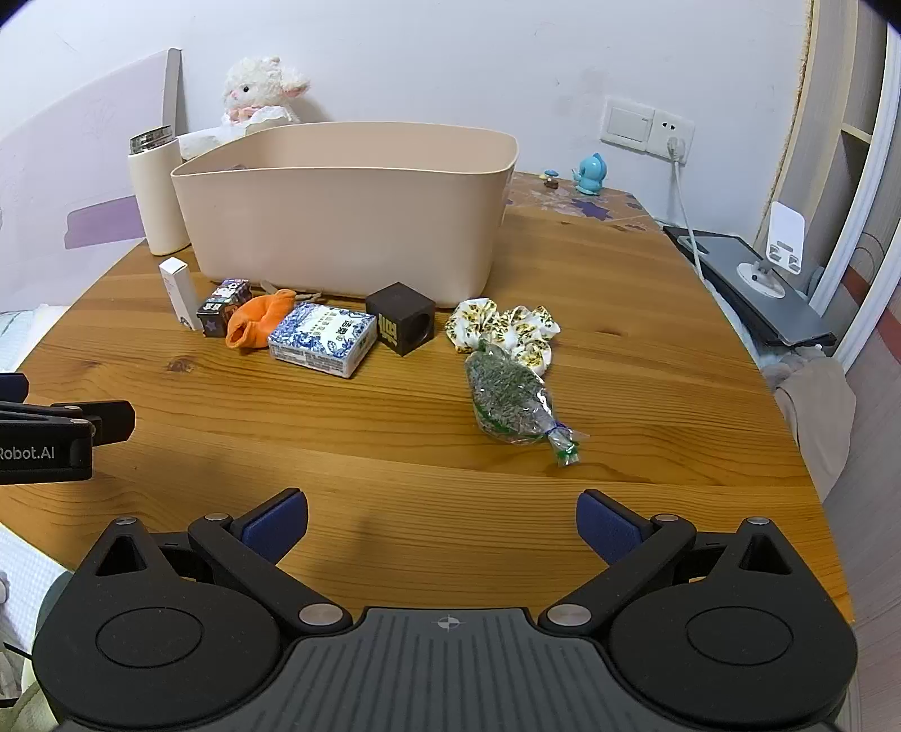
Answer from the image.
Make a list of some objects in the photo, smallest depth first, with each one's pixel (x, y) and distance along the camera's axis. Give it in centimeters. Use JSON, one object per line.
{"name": "green plastic-wrapped bundle", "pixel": [512, 404], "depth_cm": 24.1}
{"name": "small white box", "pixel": [175, 273], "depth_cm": 26.8}
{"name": "beige plastic bin", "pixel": [353, 209], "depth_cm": 26.9}
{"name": "blue white patterned box", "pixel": [327, 339], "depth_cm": 27.2}
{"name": "small black box", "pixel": [405, 317], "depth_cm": 27.8}
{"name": "orange cloth", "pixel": [249, 327], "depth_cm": 28.0}
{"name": "black cube box", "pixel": [214, 314], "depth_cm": 28.9}
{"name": "white patterned scrunchie", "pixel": [525, 334], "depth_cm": 29.3}
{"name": "white bottle", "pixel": [155, 153], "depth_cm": 32.3}
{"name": "white plush toy", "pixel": [252, 85], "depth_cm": 48.1}
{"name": "blue toy figurine", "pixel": [591, 173], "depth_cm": 58.7}

